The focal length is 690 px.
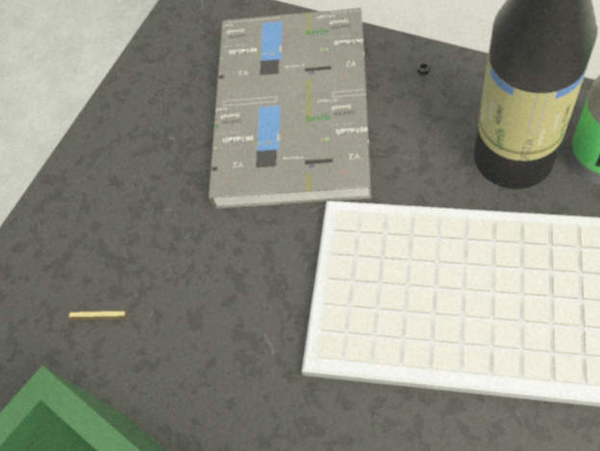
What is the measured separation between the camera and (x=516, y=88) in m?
0.41

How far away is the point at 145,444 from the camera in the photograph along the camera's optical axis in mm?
391

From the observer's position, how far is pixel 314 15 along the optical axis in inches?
23.47

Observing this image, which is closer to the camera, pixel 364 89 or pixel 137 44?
pixel 364 89

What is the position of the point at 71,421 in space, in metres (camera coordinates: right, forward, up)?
(-0.117, 0.355, -0.100)

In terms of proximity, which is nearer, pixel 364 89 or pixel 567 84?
pixel 567 84

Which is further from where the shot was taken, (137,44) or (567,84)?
(137,44)

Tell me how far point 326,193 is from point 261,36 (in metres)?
0.16

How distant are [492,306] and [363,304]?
0.09 metres

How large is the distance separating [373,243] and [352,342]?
0.07 meters

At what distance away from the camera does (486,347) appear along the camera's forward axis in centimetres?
44.8

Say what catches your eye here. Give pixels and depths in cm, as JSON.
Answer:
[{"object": "book", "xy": [291, 111], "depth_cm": 55.3}, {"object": "keyboard", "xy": [534, 307], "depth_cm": 45.3}]

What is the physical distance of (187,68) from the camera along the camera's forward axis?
0.61 metres

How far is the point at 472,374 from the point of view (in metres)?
0.44

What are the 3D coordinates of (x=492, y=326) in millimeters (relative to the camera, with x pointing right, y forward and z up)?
(127, 454, -67)

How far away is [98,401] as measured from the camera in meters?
0.42

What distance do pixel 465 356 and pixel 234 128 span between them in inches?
9.93

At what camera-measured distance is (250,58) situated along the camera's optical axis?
58.4 cm
